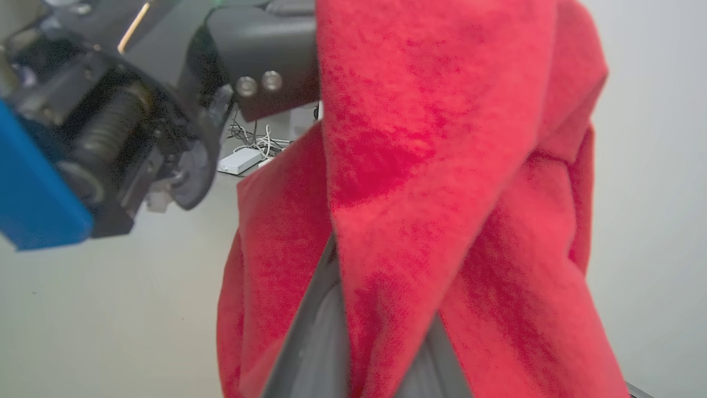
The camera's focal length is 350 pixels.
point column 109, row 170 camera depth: 7.6 centimetres
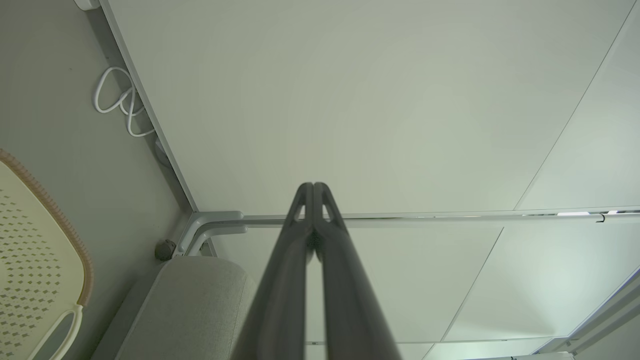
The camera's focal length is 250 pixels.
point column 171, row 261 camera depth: 66.0 centimetres
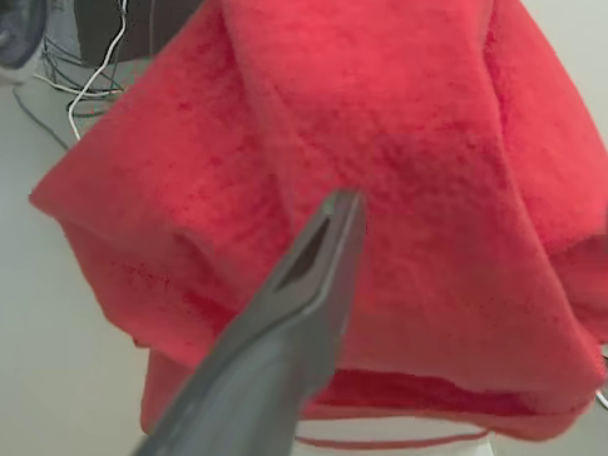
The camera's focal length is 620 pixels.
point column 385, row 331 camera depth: 13.3 centimetres
